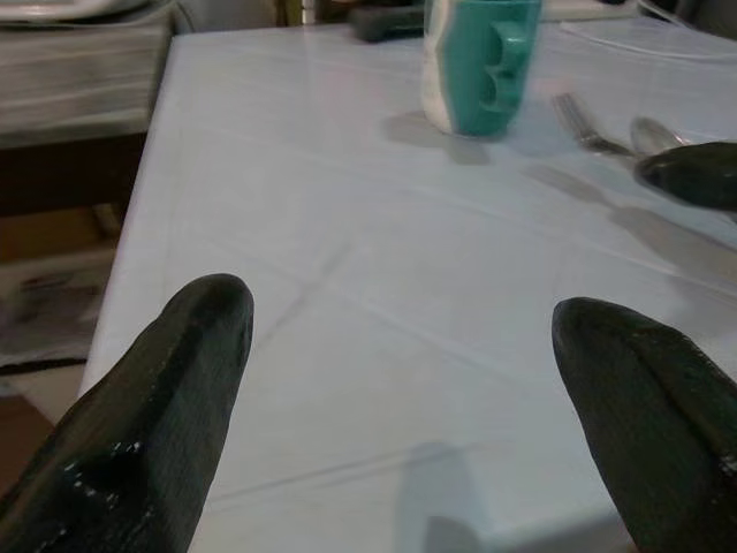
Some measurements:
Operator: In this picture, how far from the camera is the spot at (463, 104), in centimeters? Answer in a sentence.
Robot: It's about 33.3 centimetres away.
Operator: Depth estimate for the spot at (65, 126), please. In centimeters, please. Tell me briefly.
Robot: Around 41.1 centimetres.
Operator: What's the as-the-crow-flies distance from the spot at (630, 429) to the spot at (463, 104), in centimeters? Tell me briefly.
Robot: Around 29.8 centimetres.
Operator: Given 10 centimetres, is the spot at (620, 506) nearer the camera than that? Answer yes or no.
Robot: Yes.
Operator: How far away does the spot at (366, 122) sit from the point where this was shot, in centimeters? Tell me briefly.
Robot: 39.5 centimetres from the camera.
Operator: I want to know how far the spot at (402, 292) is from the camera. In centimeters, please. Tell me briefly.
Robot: Roughly 22.4 centimetres.
